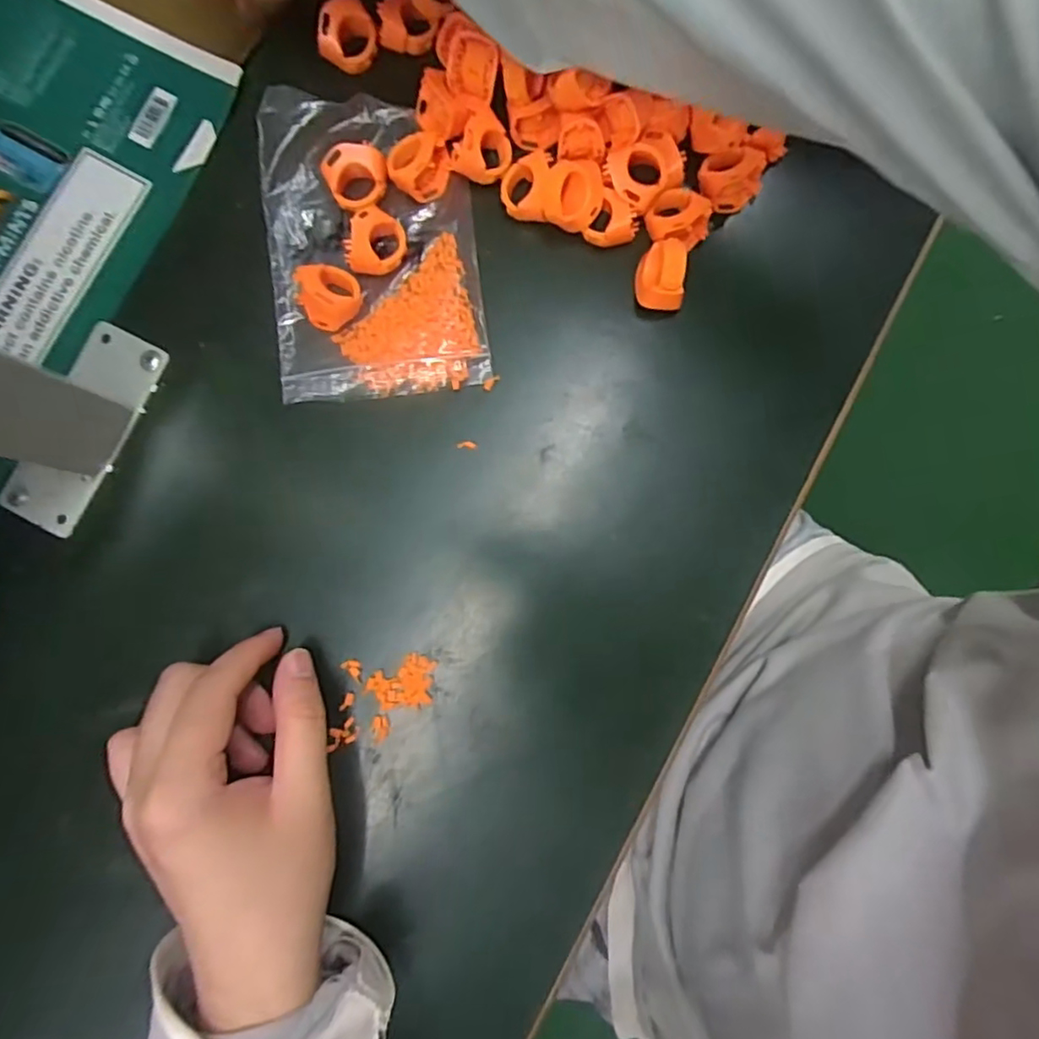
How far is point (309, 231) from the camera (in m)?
0.289
